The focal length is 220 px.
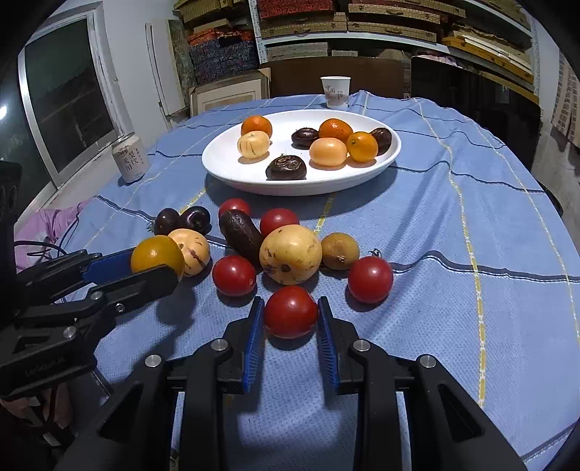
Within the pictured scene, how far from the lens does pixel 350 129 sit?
0.831 feet

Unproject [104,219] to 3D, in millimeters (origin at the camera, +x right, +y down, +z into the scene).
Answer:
(-303, -44, 266)

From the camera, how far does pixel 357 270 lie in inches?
5.20

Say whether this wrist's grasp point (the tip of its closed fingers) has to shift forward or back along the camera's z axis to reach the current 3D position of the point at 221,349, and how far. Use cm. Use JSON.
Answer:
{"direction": "back", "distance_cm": 5.5}

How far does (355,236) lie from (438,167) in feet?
0.54

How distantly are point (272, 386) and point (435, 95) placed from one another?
3373mm

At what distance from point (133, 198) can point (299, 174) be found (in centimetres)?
27.5

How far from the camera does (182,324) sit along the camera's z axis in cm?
14.1

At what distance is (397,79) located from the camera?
907 millimetres

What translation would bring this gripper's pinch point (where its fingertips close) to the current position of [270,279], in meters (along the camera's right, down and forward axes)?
(-0.016, -0.013, 0.031)

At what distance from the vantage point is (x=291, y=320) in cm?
11.0

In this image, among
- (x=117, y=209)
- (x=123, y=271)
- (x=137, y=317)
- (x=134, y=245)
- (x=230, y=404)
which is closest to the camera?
(x=230, y=404)

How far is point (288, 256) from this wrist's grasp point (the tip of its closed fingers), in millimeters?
31

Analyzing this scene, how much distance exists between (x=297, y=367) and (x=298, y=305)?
1.55 inches

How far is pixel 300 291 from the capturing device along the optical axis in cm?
11.9

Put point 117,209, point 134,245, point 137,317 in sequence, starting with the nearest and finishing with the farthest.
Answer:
point 137,317 < point 134,245 < point 117,209

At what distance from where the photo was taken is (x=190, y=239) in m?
0.16

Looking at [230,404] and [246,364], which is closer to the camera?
[246,364]

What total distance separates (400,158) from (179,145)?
0.44 metres

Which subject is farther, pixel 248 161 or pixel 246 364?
pixel 248 161

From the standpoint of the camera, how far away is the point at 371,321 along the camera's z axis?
12.6 centimetres

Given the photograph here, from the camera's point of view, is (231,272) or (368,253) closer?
(231,272)

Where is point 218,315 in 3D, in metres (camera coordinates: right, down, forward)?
(-0.050, 0.048, 0.145)

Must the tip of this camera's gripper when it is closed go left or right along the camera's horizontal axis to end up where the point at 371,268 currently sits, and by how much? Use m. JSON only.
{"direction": "right", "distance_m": 0.047}

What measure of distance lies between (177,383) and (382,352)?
2.98 inches

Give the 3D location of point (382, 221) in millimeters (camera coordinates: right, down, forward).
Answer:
(81, -23, 186)

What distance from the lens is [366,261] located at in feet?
0.44
